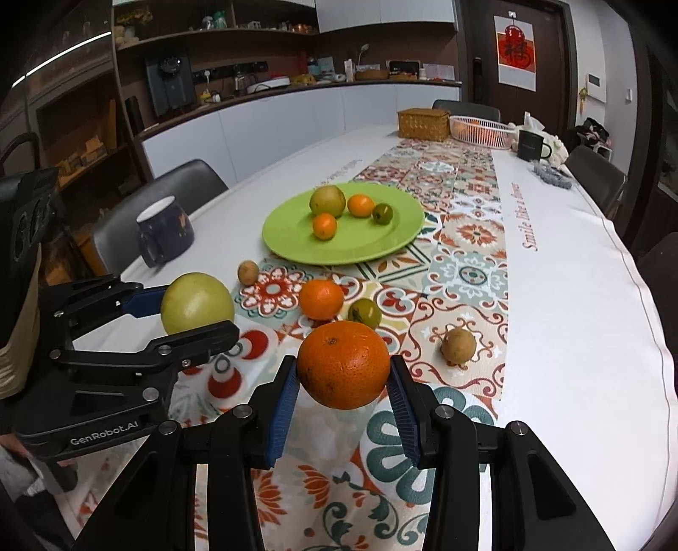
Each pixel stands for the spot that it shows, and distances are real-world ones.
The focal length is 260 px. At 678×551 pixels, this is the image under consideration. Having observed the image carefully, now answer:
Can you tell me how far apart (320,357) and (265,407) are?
31 mm

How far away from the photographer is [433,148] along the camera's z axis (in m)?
0.657

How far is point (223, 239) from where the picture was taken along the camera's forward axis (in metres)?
0.382

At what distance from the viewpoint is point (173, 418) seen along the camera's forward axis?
176 millimetres

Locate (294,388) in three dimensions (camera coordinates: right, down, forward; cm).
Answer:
(-2.1, 4.1, 10.6)

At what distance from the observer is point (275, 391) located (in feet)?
0.292

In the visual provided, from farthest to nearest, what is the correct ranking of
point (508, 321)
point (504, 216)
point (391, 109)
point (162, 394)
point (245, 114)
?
point (391, 109) → point (245, 114) → point (504, 216) → point (508, 321) → point (162, 394)

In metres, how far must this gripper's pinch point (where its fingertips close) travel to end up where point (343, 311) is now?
0.118

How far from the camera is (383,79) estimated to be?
1.474 m

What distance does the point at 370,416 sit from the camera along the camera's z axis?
0.172m

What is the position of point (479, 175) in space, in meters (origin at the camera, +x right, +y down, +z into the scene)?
(0.302, -0.259, 0.482)

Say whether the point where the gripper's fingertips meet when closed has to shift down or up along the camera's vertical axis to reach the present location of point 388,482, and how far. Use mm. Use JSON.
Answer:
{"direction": "down", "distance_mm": 87}

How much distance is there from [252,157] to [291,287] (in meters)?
1.179

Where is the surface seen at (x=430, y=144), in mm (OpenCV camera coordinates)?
(273, -460, 689)

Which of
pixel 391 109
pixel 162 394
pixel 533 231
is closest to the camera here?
pixel 162 394

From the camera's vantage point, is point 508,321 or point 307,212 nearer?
point 508,321

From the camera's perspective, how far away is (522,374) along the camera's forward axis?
6.79 inches

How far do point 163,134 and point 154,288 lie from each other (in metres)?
1.004

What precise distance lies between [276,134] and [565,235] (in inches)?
55.61

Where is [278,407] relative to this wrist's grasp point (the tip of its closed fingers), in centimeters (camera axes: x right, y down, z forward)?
(-2.3, 0.3, -4.8)

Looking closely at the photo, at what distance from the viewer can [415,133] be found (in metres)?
0.741

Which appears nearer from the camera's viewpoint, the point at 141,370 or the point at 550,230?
the point at 141,370

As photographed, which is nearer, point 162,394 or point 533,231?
point 162,394

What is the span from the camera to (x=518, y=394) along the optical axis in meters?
0.162

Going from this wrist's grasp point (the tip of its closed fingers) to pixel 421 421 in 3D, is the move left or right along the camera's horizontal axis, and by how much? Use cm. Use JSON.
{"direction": "right", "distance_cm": 2.3}

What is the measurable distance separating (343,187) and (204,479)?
434 mm

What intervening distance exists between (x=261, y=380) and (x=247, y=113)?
4.303ft
